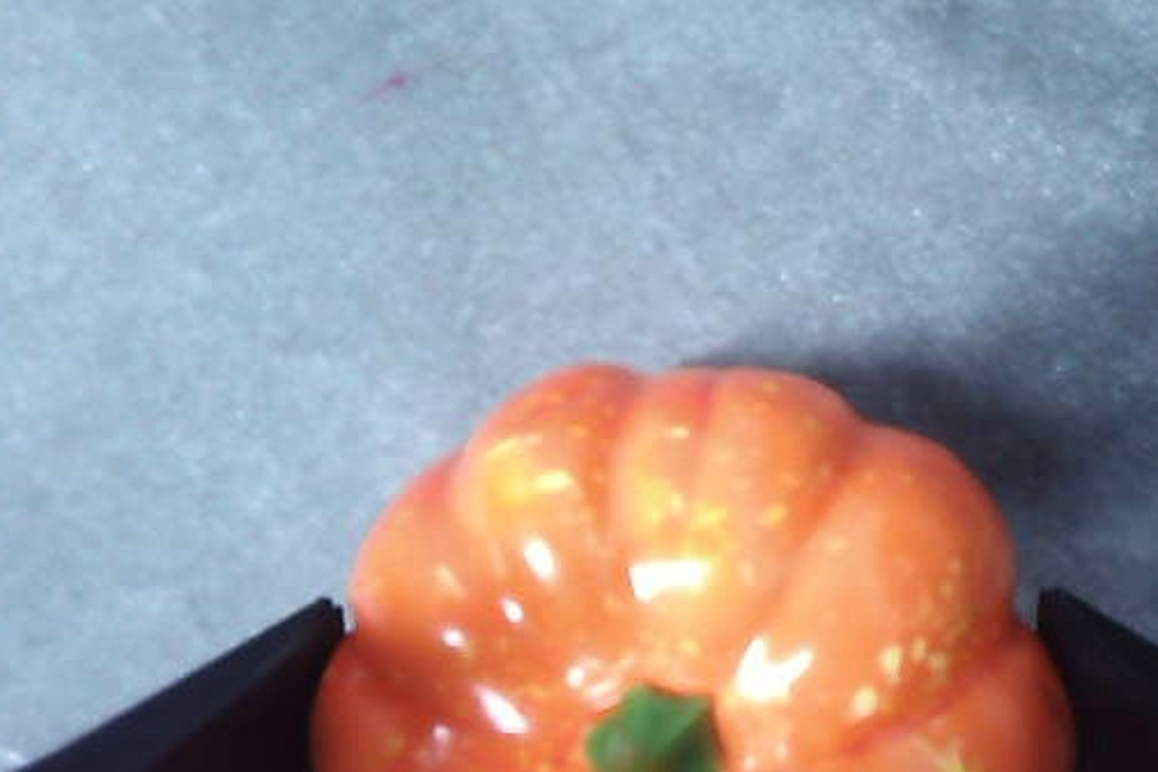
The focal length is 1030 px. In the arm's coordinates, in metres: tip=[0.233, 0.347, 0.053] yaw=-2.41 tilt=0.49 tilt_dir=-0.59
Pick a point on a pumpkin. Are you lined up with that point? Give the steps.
Pumpkin: at (683, 662)
Spot straight below the gripper: (697, 629)
Error right in the image: about 0.002 m
Error up in the image: about 0.001 m
Image right, in the arm's axes = (cos(yaw), sin(yaw)) = (cos(-2.41), sin(-2.41)) = (-0.744, -0.668)
Image up, in the arm's axes = (-sin(yaw), cos(yaw)) = (0.668, -0.744)
Move = error right * image right + error up * image up = 0.002 * (-0.744, -0.668) + 0.001 * (0.668, -0.744) = (-0.001, -0.002) m
Target = tip + move = (0.233, 0.347) + (-0.001, -0.002) = (0.232, 0.345) m
Distance to move = sqrt((-0.001)^2 + (-0.002)^2) = 0.002 m
Lined up (within 0.02 m)? 0.002 < 0.02, so yes
